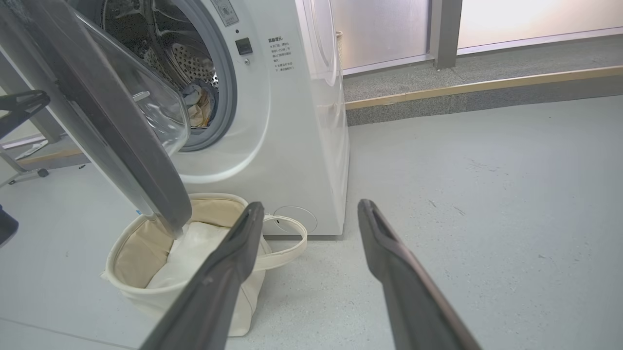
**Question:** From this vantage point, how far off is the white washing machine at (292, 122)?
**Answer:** Maybe 424mm.

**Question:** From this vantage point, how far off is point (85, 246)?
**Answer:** Maybe 859mm.

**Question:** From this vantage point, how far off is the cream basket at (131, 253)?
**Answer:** Maybe 510mm.

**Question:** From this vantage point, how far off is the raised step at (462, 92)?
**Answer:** Maybe 970mm.

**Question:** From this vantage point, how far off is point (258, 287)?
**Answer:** Maybe 508mm.

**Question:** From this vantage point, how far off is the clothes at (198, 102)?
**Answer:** Maybe 613mm.

